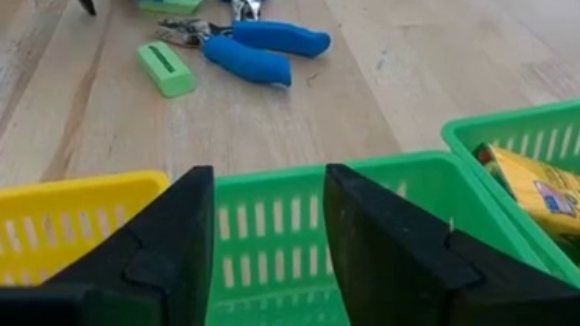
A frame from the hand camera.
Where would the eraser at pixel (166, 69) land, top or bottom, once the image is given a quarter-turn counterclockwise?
Bottom
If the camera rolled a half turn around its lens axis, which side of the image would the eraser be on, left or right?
Right
